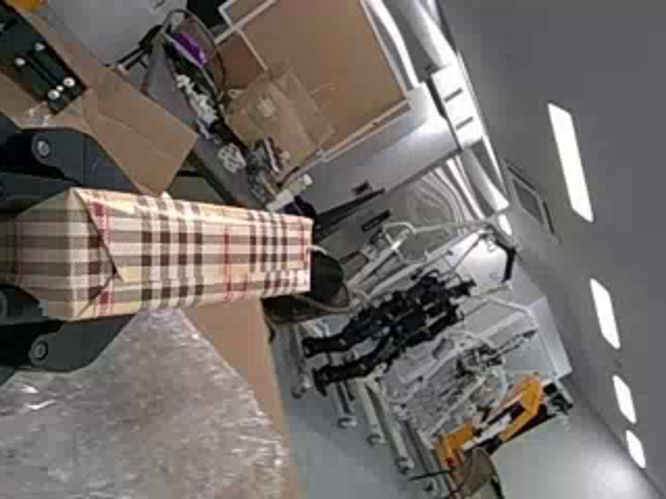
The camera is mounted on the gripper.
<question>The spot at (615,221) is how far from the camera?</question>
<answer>3.87 meters</answer>
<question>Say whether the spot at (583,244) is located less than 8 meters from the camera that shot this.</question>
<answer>yes</answer>
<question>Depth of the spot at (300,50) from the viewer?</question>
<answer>3.33 meters</answer>
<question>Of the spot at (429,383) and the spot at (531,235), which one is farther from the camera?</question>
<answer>the spot at (531,235)</answer>
